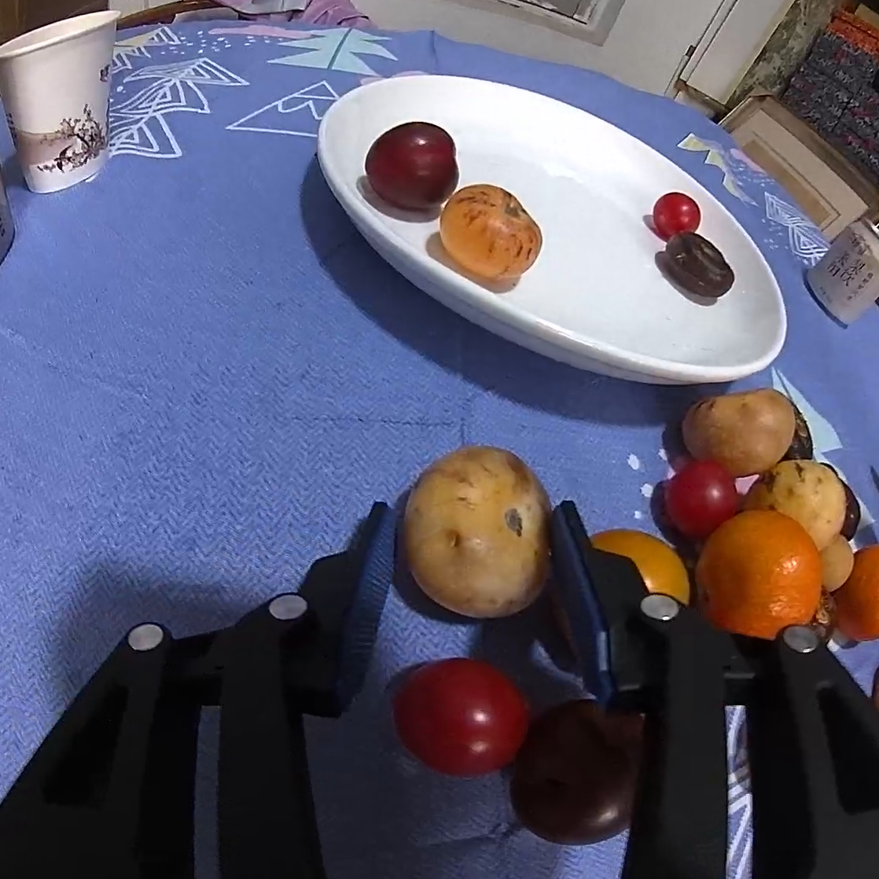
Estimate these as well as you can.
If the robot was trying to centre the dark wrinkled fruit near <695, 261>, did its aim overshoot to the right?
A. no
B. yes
A
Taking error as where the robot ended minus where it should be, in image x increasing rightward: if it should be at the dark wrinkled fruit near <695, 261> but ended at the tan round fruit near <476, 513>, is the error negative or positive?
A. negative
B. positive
A
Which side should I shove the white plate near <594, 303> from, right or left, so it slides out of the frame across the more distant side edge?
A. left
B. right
B
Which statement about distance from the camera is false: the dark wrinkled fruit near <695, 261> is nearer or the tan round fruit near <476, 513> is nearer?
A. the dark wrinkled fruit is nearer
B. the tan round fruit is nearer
A
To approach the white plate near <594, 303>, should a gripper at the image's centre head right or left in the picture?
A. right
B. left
A
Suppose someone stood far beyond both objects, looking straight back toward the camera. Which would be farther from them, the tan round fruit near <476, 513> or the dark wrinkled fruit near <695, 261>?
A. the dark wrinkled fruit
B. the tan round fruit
B
